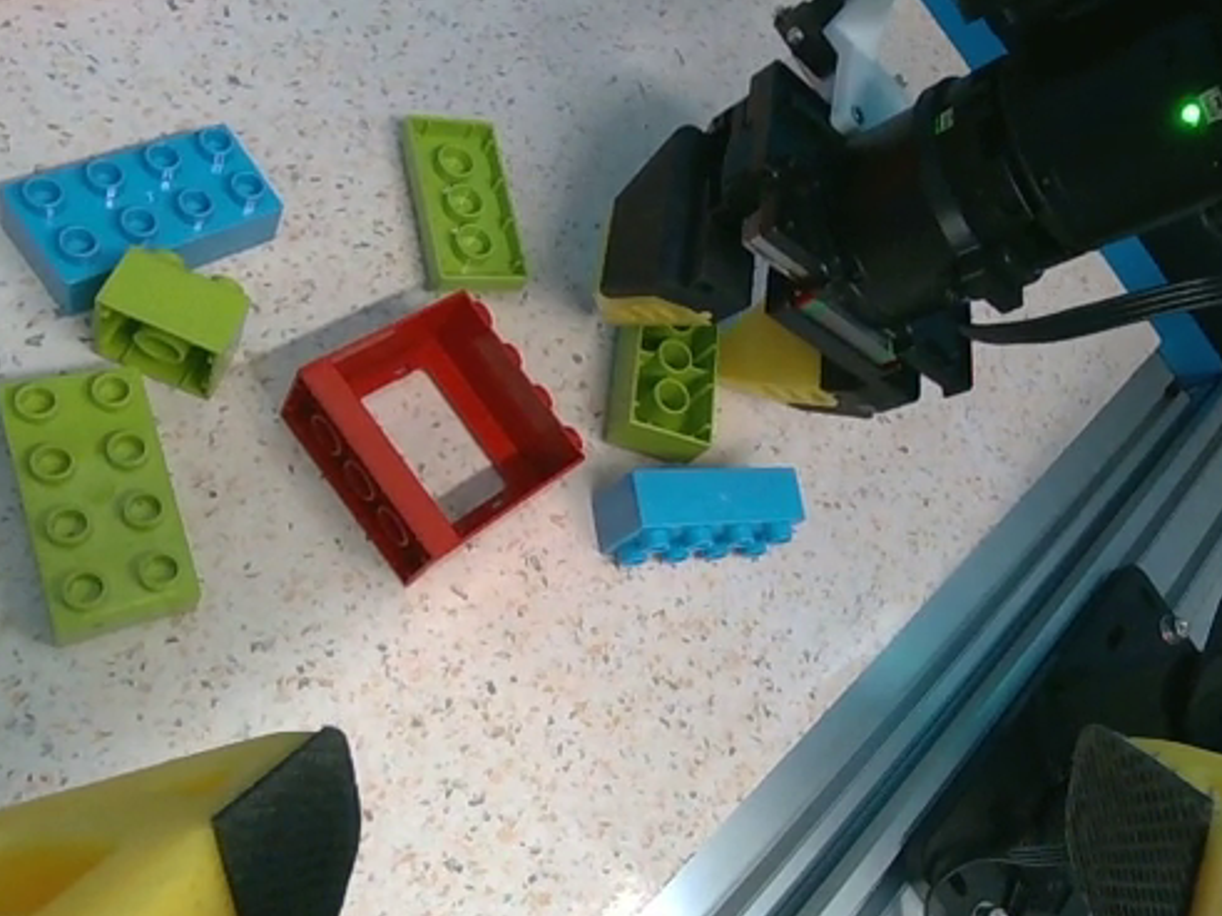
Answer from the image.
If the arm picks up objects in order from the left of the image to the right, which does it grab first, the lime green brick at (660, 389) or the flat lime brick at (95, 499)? the flat lime brick
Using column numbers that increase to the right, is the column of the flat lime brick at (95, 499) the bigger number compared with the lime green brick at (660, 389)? no
